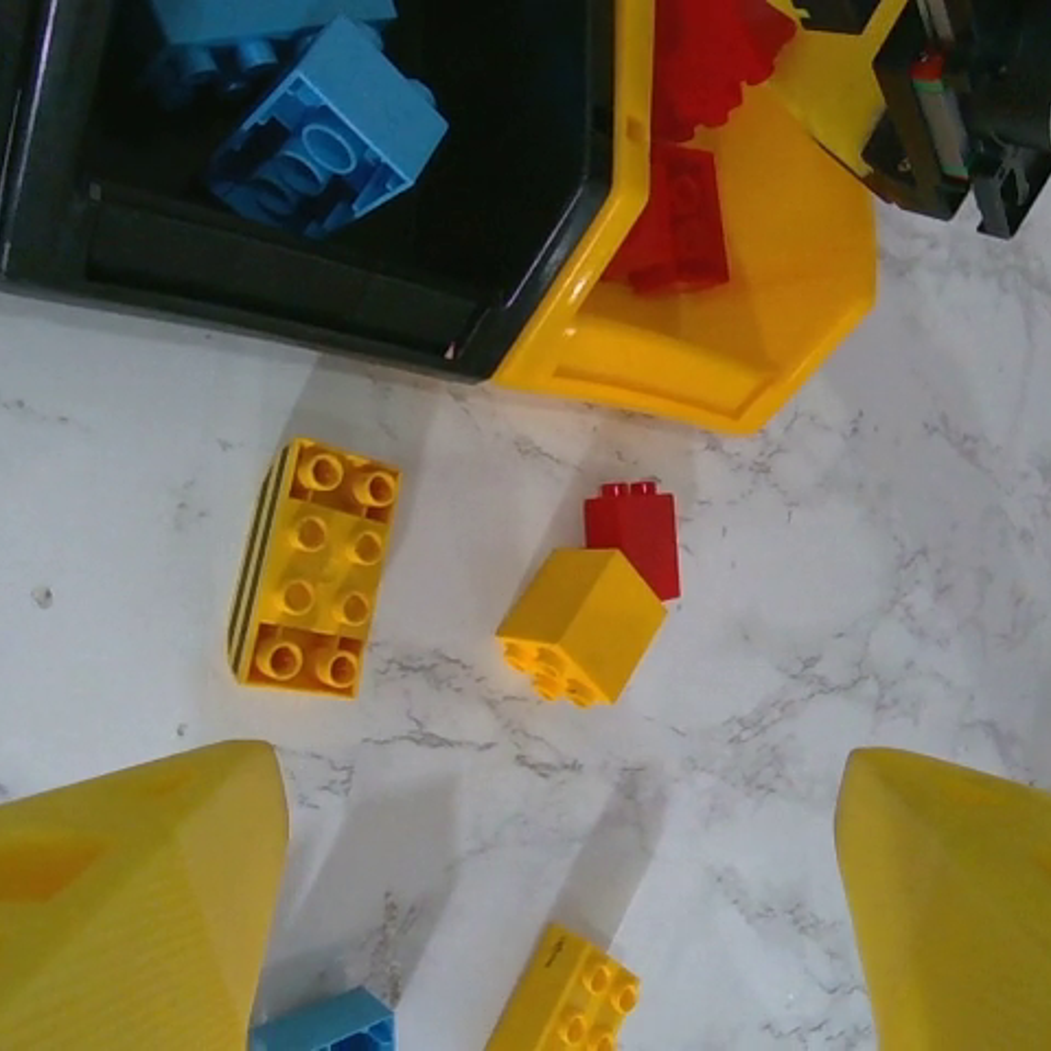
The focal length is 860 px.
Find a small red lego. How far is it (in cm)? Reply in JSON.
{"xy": [636, 533], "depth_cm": 29.5}
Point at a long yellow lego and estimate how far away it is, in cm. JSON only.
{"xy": [314, 568], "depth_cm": 21.9}
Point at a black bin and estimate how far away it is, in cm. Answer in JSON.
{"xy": [403, 241], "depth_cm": 25.6}
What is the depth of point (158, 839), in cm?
6.9
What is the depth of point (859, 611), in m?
0.417
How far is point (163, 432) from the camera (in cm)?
21.4
